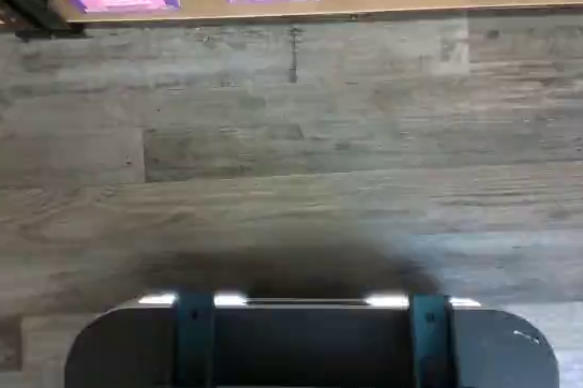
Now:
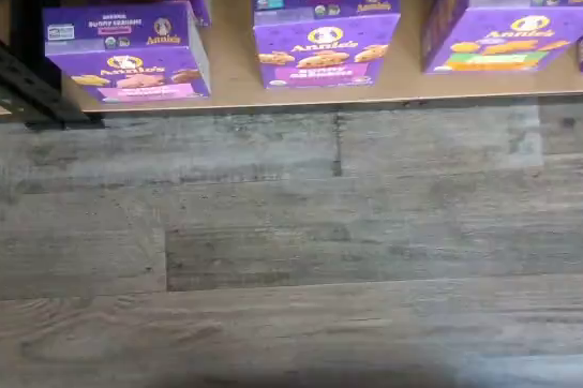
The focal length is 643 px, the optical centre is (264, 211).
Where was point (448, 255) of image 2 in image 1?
[386, 150]
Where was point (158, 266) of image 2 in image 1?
[137, 161]
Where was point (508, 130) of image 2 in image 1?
[441, 41]
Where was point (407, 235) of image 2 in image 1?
[352, 133]
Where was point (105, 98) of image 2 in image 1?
[87, 8]
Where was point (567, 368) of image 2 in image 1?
[480, 243]
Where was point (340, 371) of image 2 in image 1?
[293, 247]
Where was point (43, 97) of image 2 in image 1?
[32, 7]
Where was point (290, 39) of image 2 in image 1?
out of view
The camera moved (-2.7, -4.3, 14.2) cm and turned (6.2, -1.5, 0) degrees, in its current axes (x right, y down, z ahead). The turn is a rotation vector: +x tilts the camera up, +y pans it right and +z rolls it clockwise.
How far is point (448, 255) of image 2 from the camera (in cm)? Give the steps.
In image 1: (386, 150)
Lens distortion: small
With the camera's turn undone = (386, 150) rotated by (-6.2, 1.5, 0) degrees = (403, 220)
Disparity in x = 403 - 448 = -45 px
Pixels from centre = 403 - 264 = 139 px
Depth = (focal length × move right - pixels from centre × move ahead) / disparity = (643 × (-2.7) - 139 × 14.2) / (-45) = (-1736.1 - 1973.8) / (-45) = -3709.9 / (-45) = 82.4 cm
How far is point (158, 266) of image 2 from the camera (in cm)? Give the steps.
In image 1: (137, 161)
Lens distortion: small
With the camera's turn undone = (137, 161) rotated by (-6.2, 1.5, 0) degrees = (155, 231)
Disparity in y = 231 - 266 = -35 px
Pixels from centre = 231 - 211 = 20 px
Depth = (focal length × move down - pixels from centre × move ahead) / disparity = (643 × (-4.3) - 20 × 14.2) / (-35) = (-2764.9 - 284) / (-35) = -3048.9 / (-35) = 87.1 cm
